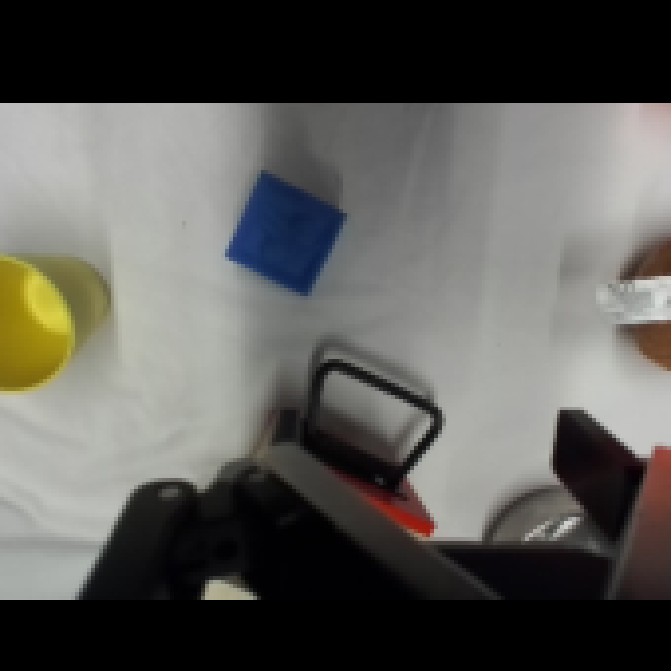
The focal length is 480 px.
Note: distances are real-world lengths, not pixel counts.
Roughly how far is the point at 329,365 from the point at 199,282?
0.113 m

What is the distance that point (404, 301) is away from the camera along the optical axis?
361 mm

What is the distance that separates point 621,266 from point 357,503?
0.359 m

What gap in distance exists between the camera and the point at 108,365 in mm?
356

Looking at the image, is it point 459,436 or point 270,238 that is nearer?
point 270,238

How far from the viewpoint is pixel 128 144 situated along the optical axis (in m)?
0.322

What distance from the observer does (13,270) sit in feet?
1.044

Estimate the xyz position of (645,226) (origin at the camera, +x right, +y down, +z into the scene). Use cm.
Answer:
(23.0, -8.1, 36.0)

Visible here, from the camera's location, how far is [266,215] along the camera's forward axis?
29.1 centimetres

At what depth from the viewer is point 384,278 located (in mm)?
356

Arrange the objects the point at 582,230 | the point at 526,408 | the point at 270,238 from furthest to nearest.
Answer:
1. the point at 526,408
2. the point at 582,230
3. the point at 270,238

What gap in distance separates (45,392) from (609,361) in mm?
441

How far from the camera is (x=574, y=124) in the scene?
1.112 ft

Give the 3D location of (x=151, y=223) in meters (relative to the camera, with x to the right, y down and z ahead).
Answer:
(-0.127, -0.078, 0.334)

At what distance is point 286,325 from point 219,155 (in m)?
0.125

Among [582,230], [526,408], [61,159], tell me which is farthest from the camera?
[526,408]

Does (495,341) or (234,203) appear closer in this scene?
(234,203)

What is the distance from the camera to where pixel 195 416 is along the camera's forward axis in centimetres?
37.0

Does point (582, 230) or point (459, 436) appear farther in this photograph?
point (459, 436)

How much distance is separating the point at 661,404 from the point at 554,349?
11.0 cm

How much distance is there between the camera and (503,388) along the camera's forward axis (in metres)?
0.384

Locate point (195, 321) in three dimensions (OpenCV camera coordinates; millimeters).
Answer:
(-104, -10, 353)
